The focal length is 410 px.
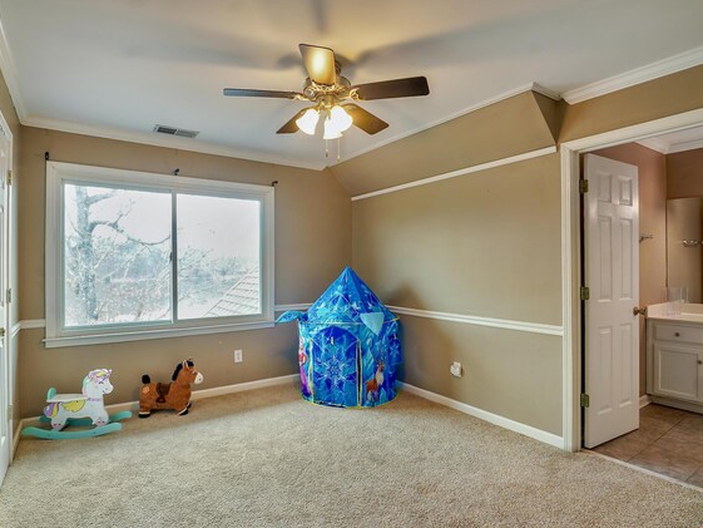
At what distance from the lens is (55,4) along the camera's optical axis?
5.86ft

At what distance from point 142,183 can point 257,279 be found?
1.43 metres

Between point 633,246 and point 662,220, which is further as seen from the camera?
point 662,220

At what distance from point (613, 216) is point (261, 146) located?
3067mm

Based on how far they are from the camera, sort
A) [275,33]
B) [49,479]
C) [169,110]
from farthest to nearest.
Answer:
1. [169,110]
2. [49,479]
3. [275,33]

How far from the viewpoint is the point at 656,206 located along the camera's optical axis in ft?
13.1

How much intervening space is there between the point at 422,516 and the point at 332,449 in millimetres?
896

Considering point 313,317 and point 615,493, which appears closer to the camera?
point 615,493

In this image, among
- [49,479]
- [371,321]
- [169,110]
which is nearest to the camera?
[49,479]

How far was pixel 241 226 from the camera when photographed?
13.9 feet

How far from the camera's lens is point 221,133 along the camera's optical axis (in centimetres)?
356

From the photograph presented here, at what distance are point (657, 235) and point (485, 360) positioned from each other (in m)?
2.17

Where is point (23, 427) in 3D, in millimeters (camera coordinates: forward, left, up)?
(3033, 2516, -1248)

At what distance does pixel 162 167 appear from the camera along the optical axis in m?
3.74

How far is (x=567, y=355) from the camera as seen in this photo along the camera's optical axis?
2897 mm

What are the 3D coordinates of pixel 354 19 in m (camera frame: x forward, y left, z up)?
(1.92, -0.01, 1.15)

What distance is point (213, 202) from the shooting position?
13.3 ft

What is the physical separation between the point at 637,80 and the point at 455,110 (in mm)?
1104

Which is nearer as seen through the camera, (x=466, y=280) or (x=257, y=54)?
(x=257, y=54)

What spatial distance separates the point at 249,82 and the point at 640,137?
8.07 feet

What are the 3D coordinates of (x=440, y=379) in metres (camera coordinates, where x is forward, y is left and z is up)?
(3.83, -0.83, -1.08)

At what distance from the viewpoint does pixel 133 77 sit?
249cm

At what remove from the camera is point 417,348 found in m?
4.09
